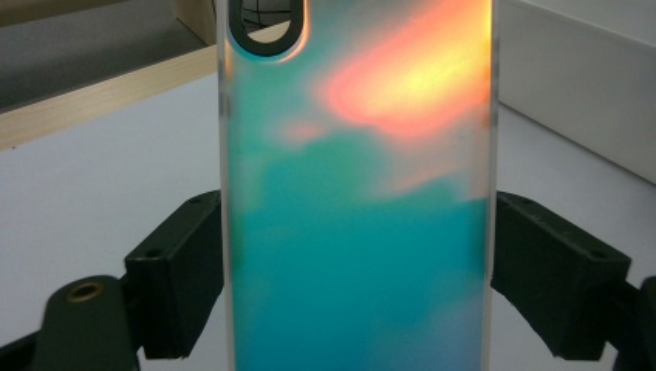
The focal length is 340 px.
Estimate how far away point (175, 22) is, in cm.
190.5
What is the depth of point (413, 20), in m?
0.073
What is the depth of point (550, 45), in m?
0.271
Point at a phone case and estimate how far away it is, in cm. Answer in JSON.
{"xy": [359, 192], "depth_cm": 7.5}
